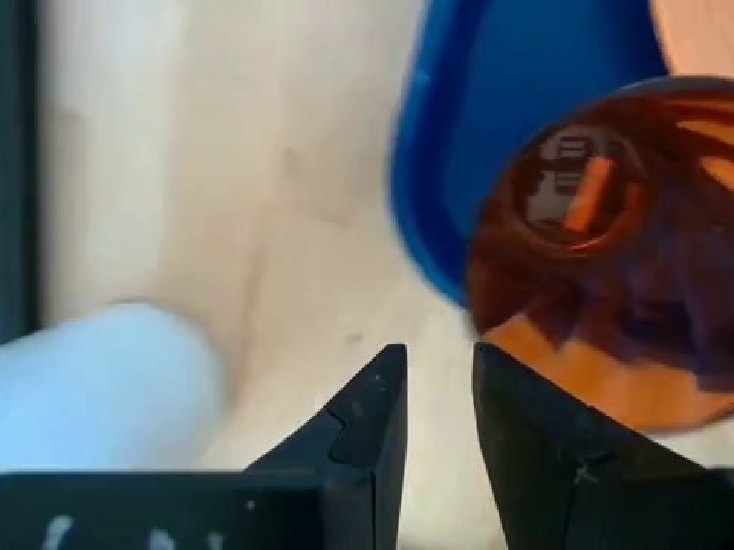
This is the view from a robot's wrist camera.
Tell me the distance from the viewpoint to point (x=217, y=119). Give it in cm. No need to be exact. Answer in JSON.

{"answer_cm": 24}

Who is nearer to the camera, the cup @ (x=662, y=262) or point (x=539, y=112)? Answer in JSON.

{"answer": "cup @ (x=662, y=262)"}

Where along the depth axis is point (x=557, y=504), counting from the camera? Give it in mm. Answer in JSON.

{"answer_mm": 65}

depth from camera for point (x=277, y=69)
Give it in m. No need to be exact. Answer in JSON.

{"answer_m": 0.23}

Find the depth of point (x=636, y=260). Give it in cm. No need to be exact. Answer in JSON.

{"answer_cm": 11}

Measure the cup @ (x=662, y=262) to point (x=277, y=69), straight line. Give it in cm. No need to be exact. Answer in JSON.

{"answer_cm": 18}

